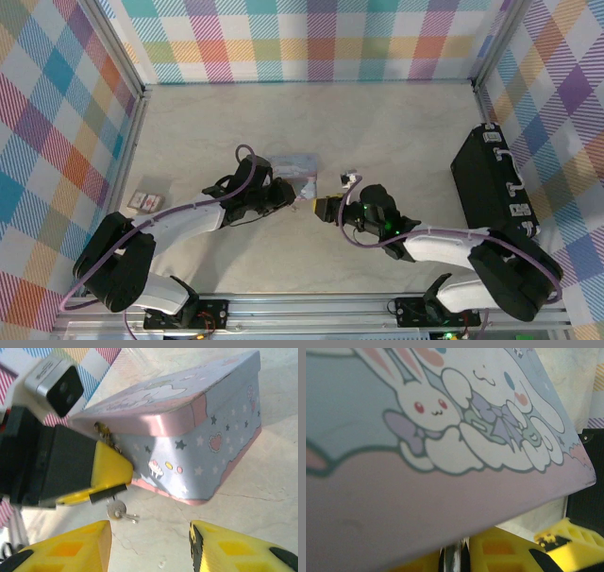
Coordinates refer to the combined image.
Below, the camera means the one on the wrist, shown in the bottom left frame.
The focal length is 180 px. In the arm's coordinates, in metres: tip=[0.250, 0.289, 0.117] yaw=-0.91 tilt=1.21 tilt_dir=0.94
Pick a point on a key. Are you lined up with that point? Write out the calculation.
Key: at (118, 511)
Where the gripper would land if it went straight down: (221, 559)
Gap right in the image ~ -0.053 m
Gap up in the image ~ 0.033 m
Image right, in the arm's axes = (cos(yaw), sin(yaw)) = (cos(-0.91), sin(-0.91)) = (0.614, -0.790)
Image up, in the arm's axes = (-sin(yaw), cos(yaw)) = (0.790, 0.614)
Move = gap right * image right + gap up * image up = -0.053 * (0.614, -0.790) + 0.033 * (0.790, 0.614) = (-0.006, 0.062) m
Goal = tip + move = (0.250, 0.289) + (-0.006, 0.062) = (0.244, 0.351) m
Distance to move = sqrt((-0.006)**2 + 0.062**2) = 0.062 m
Lined up (within 0.02 m)? 0.062 >= 0.02, so no
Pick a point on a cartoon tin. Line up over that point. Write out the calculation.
Cartoon tin: at (200, 441)
Where the gripper would land if it went straight down: (221, 559)
Gap right in the image ~ 0.033 m, after correcting for the viewing angle (in raw pixels, the point is left of the landing spot)
Gap up in the image ~ 0.050 m
Image right, in the arm's axes = (cos(yaw), sin(yaw)) = (cos(-0.91), sin(-0.91)) = (0.614, -0.790)
Image up, in the arm's axes = (-sin(yaw), cos(yaw)) = (0.790, 0.614)
Move = gap right * image right + gap up * image up = 0.033 * (0.614, -0.790) + 0.050 * (0.790, 0.614) = (0.060, 0.005) m
Goal = tip + move = (0.250, 0.289) + (0.060, 0.005) = (0.310, 0.294) m
Distance to move = sqrt(0.060**2 + 0.005**2) = 0.060 m
Lined up before the move (within 0.02 m)? 0.060 >= 0.02, so no
